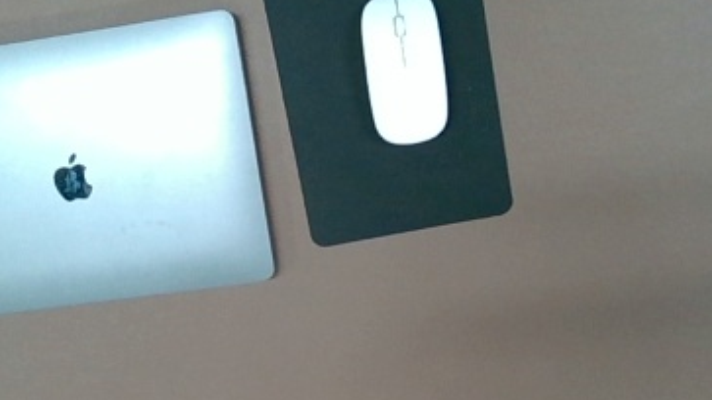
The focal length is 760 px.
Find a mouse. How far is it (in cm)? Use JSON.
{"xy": [403, 40], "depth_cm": 56.3}
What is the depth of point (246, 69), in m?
0.59
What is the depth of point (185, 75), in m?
0.59
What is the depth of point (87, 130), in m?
0.60
